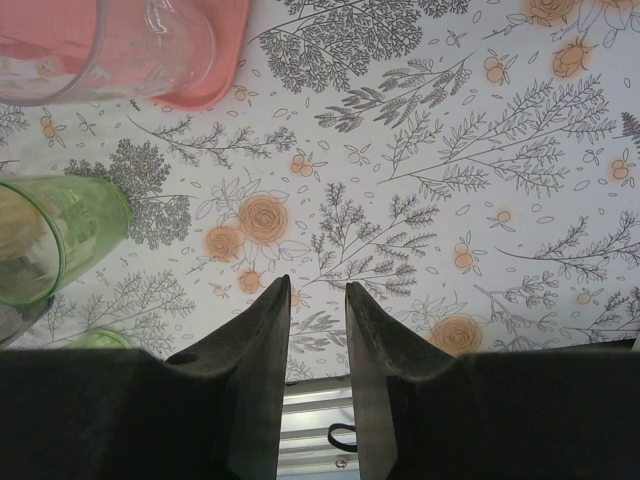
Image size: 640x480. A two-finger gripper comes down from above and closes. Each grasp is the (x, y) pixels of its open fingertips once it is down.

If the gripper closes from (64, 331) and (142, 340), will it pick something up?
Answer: No

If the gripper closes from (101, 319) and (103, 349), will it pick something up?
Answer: Yes

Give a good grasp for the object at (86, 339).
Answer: [[99, 320], [105, 348]]

